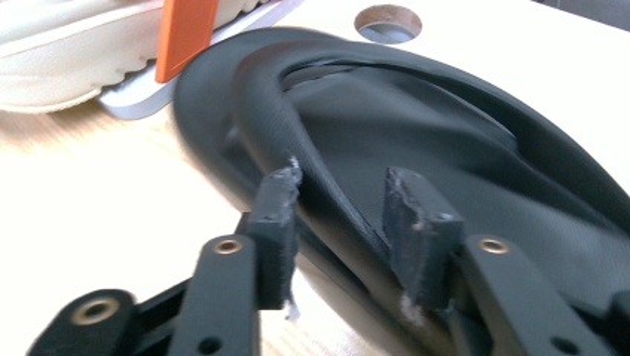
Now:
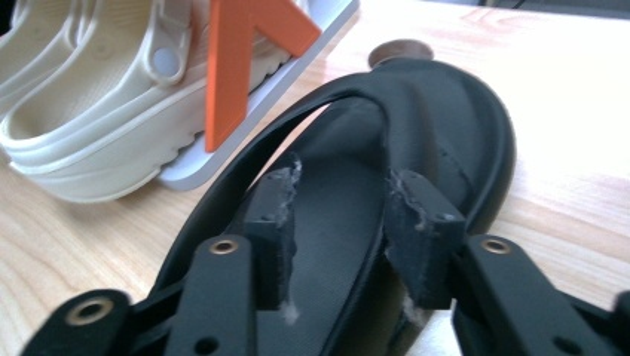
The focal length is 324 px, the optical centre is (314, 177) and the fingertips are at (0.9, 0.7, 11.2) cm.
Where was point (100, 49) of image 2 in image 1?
out of view
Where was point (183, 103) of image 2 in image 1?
[136, 20]
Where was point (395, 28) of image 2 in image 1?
out of view
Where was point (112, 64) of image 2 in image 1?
out of view
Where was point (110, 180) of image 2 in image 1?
[38, 89]
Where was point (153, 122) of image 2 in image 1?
[97, 33]
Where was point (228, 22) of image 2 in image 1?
out of view
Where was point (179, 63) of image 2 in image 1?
out of view
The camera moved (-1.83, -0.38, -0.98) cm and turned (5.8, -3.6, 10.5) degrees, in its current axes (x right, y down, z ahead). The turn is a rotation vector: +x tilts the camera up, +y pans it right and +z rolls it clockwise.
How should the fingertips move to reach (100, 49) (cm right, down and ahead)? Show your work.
In image 1: out of view, so can't triangulate
Depth ≈ 22.2 cm
Right of the camera ≈ -14.8 cm
Down from the camera ≈ -8.9 cm
From the fingertips = (right, down, depth) - fingertips = (-14.8, -8.9, 22.2) - (0.9, 0.7, 11.2) = (-15.7, -9.6, 11.0) cm
Between the fingers? no
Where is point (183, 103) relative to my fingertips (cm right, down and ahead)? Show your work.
In image 1: (136, 20)
Lens distortion: small
With the camera's turn undone = (136, 20) rotated by (-5.8, 3.6, -10.5) degrees = (147, 93)
Parallax in x = 147 - 183 = -36 px
Pixels from centre = 147 - 314 = -167 px
Depth = (focal length · move right - pixels from centre · move ahead) / parallax = (324 · (-1.83) - (-167) · (-0.98)) / (-36) = (-592.92 - 163.66) / (-36) = -756.58 / (-36) = 21.0 cm
Right of the camera = (x - centre x) · depth / focal length = (183 - 314) · 21.0 / 324 = -8.5 cm
Down from the camera = (y - centre y) · depth / focal length = (103 - 177) · 21.0 / 324 = -4.8 cm
From the fingertips = (right, down, depth) - fingertips = (-8.5, -4.8, 21.0) - (0.9, 0.7, 11.2) = (-9.4, -5.5, 9.8) cm
Between the fingers? no
